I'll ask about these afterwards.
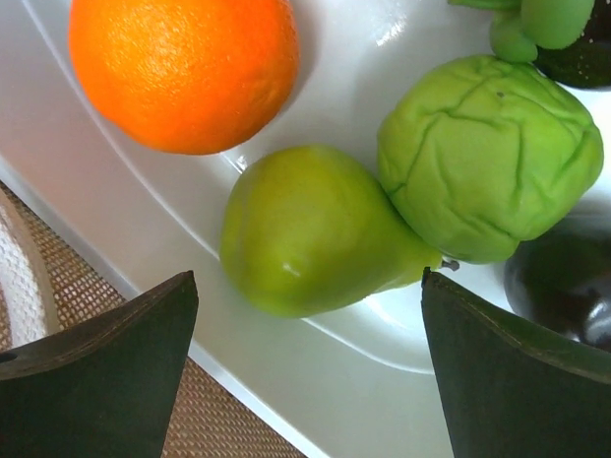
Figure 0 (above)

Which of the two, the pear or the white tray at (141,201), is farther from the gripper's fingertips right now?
The white tray

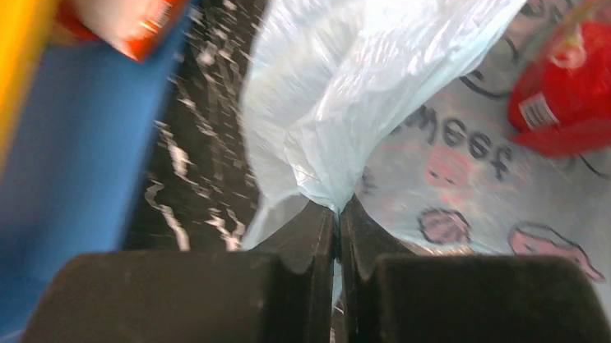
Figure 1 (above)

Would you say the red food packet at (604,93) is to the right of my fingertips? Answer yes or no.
Yes

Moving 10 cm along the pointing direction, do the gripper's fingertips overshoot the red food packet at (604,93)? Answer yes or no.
Yes

